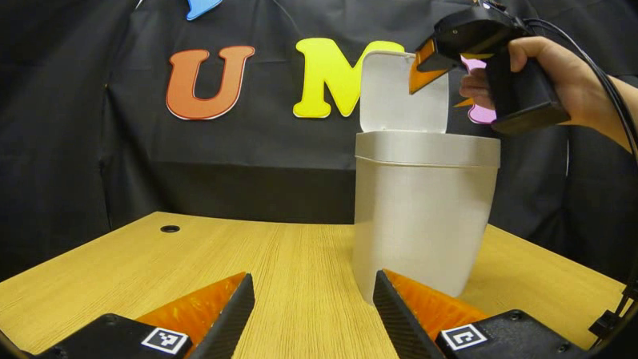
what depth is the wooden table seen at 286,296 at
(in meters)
The wooden table seen at 286,296 sits about 0.337 m away.
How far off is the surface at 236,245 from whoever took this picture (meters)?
0.509 m.
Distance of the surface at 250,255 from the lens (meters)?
0.469 m from the camera.
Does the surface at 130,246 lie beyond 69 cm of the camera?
Nope.
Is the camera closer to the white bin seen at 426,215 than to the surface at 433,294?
Nope.
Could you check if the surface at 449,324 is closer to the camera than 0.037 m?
Nope.
